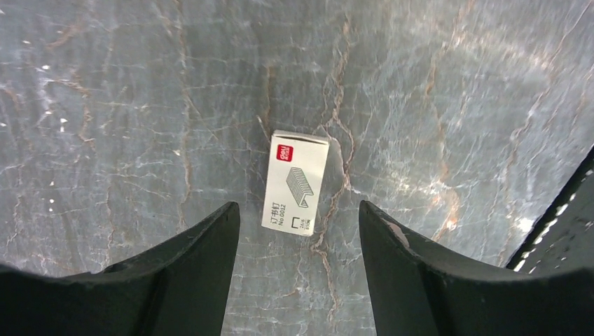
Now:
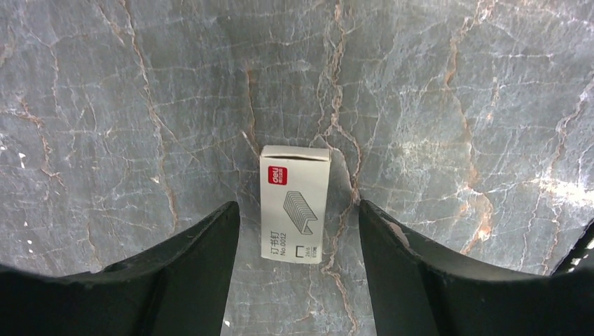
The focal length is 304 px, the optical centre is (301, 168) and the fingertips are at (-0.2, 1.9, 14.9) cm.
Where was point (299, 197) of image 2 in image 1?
[300, 173]
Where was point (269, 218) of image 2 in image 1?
[272, 190]
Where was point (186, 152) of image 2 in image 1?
[208, 130]
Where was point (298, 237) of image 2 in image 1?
[296, 209]
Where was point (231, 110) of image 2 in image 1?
[251, 98]
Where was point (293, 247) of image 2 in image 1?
[290, 218]
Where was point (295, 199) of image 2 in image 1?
[296, 174]
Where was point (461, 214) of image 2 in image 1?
[434, 205]
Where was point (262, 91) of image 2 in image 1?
[279, 84]
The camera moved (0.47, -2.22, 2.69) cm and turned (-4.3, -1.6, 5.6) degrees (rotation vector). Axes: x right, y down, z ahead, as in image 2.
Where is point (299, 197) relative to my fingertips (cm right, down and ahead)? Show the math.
Same point in image 1: (300, 173)
Lens distortion: small
Without the rotation = (300, 173) rotated by (4.3, 1.6, -5.6) degrees = (308, 150)
Parallax in y = 150 − 197 = -47 px
Pixels from centre = 150 − 168 = -18 px
Depth = (focal length × move down − pixels from centre × move ahead) ÷ parallax = (304 × (-2.22) − (-18) × 2.69) ÷ (-47) = (-674.88 − (-48.42)) ÷ (-47) = -626.46 ÷ (-47) = 13.3 cm
Right of the camera = (x − centre x) × depth ÷ focal length = (299 − 301) × 13.3 ÷ 304 = -0.1 cm
Down from the camera = (y − centre y) × depth ÷ focal length = (197 − 168) × 13.3 ÷ 304 = 1.3 cm
Offset = (right, down, depth) − fingertips = (-0.1, 1.3, 13.3) − (-0.2, 1.9, 14.9) = (0.1, -0.6, -1.6) cm
Is that point where the fingertips would close? maybe
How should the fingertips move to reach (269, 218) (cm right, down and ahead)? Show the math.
Same point in image 1: (272, 190)
Lens distortion: small
Without the rotation = (272, 190) rotated by (4.3, 1.6, -5.6) degrees = (282, 169)
Parallax in y = 169 − 218 = -49 px
Pixels from centre = 169 − 168 = 1 px
Depth = (focal length × move down − pixels from centre × move ahead) ÷ parallax = (304 × (-2.22) − 1 × 2.69) ÷ (-49) = (-674.88 − 2.69) ÷ (-49) = -677.57 ÷ (-49) = 13.8 cm
Right of the camera = (x − centre x) × depth ÷ focal length = (269 − 301) × 13.8 ÷ 304 = -1.5 cm
Down from the camera = (y − centre y) × depth ÷ focal length = (218 − 168) × 13.8 ÷ 304 = 2.3 cm
Offset = (right, down, depth) − fingertips = (-1.5, 2.3, 13.8) − (-0.2, 1.9, 14.9) = (-1.3, 0.4, -1.1) cm
Is that point where the fingertips would close? yes
